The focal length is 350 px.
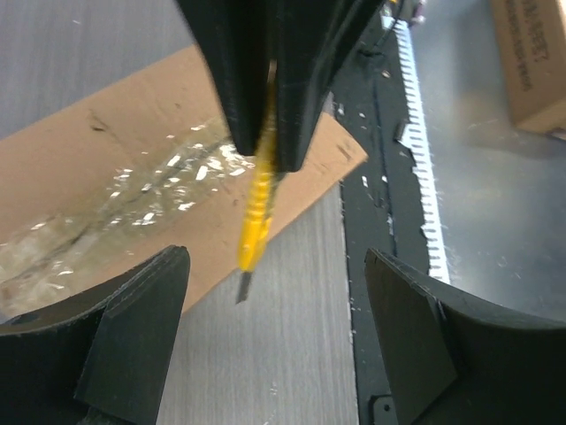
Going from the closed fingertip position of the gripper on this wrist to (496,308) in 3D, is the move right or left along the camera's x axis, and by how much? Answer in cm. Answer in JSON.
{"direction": "right", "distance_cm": 5.7}

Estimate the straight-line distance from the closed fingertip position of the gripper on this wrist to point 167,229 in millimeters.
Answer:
116

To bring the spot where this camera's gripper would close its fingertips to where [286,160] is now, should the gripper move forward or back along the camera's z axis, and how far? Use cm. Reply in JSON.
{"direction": "back", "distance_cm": 3.0}

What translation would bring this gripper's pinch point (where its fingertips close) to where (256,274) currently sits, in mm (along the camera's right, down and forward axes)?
(-24, 42, 198)

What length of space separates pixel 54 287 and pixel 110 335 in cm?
15.9

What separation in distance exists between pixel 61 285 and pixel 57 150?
0.09 meters

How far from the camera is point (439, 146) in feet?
1.49

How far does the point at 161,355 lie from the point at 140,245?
0.12 m

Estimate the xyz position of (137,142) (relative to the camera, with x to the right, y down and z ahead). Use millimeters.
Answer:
(-104, -51, 246)

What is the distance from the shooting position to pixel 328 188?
0.905 ft

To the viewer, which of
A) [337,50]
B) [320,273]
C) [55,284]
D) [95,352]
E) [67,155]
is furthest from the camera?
[320,273]

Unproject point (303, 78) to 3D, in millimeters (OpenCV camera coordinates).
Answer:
(5, -36, 91)

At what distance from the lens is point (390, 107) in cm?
44.8

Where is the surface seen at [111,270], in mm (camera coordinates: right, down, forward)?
(-110, 36, 220)

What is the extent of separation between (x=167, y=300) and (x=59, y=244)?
0.436ft

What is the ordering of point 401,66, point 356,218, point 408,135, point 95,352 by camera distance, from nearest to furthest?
1. point 95,352
2. point 356,218
3. point 408,135
4. point 401,66

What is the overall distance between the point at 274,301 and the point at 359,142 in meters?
0.22

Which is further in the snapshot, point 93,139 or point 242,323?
point 242,323

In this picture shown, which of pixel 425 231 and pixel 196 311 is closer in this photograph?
pixel 196 311

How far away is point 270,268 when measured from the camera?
0.35 meters

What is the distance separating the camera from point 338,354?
1.139ft

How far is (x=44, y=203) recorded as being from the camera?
21.9 centimetres

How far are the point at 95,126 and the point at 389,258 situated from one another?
21.8 centimetres

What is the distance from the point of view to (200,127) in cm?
26.2

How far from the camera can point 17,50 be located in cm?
34.3

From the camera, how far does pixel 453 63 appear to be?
503 millimetres

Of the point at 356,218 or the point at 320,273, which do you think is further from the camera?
the point at 356,218
